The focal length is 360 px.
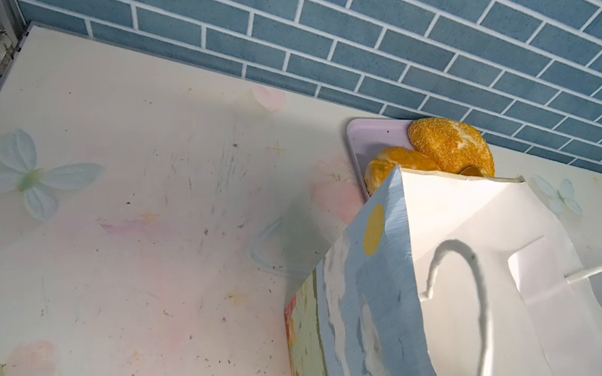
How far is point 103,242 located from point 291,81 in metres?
0.358

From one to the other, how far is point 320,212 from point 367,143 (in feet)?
0.497

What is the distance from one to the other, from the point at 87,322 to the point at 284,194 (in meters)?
0.260

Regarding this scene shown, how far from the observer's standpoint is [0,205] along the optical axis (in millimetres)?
409

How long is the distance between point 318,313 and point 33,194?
13.21 inches

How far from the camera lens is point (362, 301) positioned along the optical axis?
0.685 ft

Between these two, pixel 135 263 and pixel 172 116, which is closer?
pixel 135 263

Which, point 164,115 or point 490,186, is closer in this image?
point 490,186

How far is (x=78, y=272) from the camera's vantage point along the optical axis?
1.269 feet

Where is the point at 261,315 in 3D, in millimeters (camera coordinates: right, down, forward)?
(-44, 137, 406)

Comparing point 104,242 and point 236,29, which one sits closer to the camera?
point 104,242

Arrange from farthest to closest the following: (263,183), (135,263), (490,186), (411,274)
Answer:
(263,183)
(135,263)
(490,186)
(411,274)

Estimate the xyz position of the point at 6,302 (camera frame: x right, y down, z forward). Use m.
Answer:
(-0.271, 0.101, 0.358)

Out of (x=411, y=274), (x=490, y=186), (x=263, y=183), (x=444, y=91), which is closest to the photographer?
(x=411, y=274)

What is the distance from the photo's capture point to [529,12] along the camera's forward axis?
514mm

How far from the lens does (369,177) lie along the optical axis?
0.522m

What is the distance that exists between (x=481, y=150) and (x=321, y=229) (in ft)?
0.964

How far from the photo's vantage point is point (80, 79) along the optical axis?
52.7 centimetres

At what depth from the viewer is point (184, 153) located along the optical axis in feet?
1.650

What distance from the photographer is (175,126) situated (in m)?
0.521

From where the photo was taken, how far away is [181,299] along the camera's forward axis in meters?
0.395

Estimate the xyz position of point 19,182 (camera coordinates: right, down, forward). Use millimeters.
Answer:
(-298, -2, 429)

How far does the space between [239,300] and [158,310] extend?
3.23 inches
